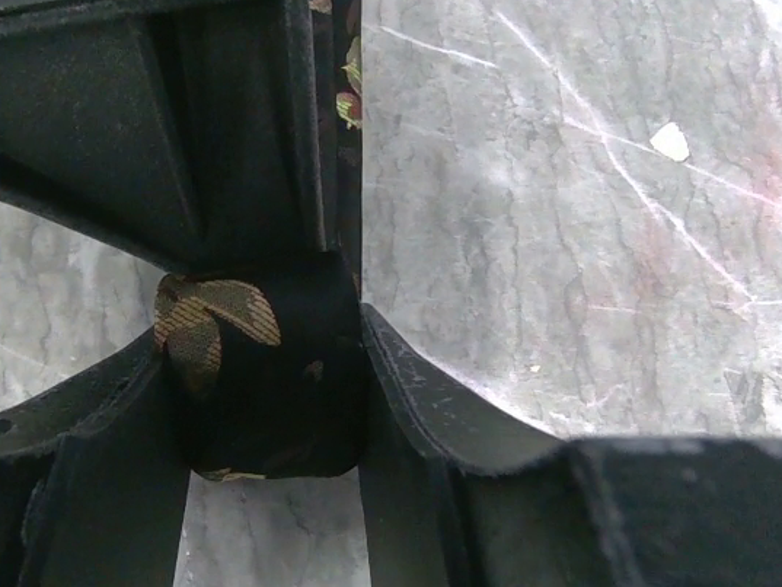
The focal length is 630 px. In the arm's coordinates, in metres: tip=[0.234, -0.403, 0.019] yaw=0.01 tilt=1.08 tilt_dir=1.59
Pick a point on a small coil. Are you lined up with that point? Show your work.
Small coil: pixel (261, 369)
Going straight down, the gripper lands at: (277, 315)
Gap right in the image ≈ 0.000 m
Gap up in the image ≈ -0.012 m
Image right, in the arm's axes = (cos(yaw), sin(yaw)) = (cos(0.01), sin(0.01)) = (1.000, 0.010)
Image up, in the arm's axes = (-sin(yaw), cos(yaw)) = (-0.010, 1.000)
Move = gap right × image right + gap up × image up = 0.000 × (1.000, 0.010) + (-0.012) × (-0.010, 1.000) = (0.000, -0.012) m
Goal = tip + move = (0.234, -0.403) + (0.000, -0.012) = (0.234, -0.415) m
Distance to move = √(0.000² + (-0.012)²) = 0.012 m
Lined up (within 0.02 m)? 0.012 < 0.02, so yes
